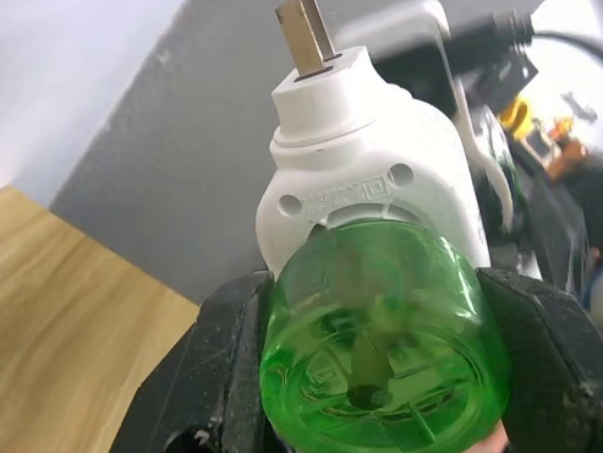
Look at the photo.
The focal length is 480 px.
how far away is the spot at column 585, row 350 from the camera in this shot 2.4 inches
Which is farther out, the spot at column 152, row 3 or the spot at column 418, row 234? the spot at column 152, row 3
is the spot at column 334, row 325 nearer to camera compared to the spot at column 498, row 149 yes
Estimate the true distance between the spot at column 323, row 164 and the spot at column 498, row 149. 4.4 inches
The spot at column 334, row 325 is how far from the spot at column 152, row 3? 21.8 inches
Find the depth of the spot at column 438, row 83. 6.7 inches
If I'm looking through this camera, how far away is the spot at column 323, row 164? 4.1 inches
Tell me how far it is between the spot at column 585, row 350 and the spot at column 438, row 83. 5.0 inches
